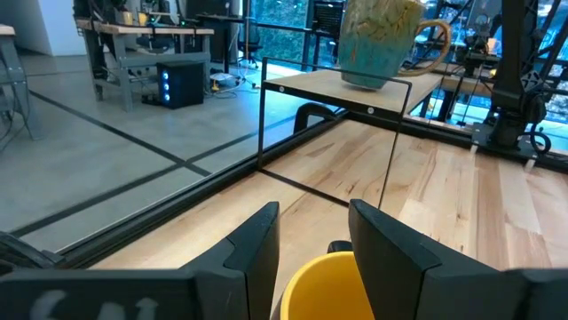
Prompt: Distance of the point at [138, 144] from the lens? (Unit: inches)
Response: ~90.4 in.

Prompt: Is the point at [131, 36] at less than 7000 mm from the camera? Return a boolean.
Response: True

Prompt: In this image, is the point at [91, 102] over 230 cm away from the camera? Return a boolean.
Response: True

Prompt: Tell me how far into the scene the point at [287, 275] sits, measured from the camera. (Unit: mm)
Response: ~289 mm.

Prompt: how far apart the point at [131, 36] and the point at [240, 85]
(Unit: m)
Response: ~1.451 m.

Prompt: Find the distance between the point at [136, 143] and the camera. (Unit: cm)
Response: ~230.9 cm.

